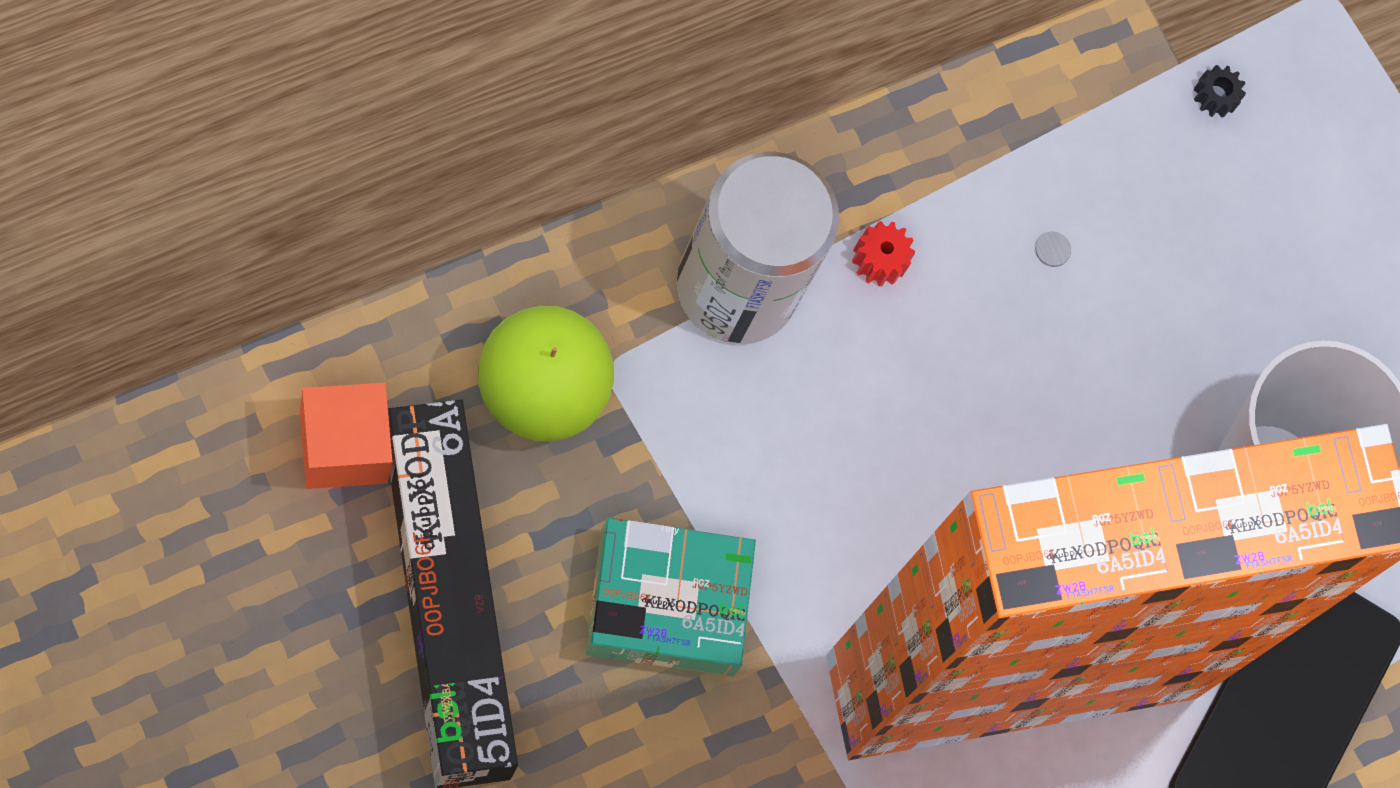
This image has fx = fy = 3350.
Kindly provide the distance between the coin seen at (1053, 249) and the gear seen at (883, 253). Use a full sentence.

From the coin seen at (1053, 249) to the gear seen at (883, 253) it is 0.10 m.

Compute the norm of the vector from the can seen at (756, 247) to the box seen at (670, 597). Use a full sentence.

The 3D distance between the can seen at (756, 247) and the box seen at (670, 597) comes to 0.19 m.

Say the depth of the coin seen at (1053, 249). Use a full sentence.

The distance between the lens and the coin seen at (1053, 249) is 1.81 m.

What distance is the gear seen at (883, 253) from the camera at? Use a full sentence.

The gear seen at (883, 253) appears at a camera distance of 1.78 m.

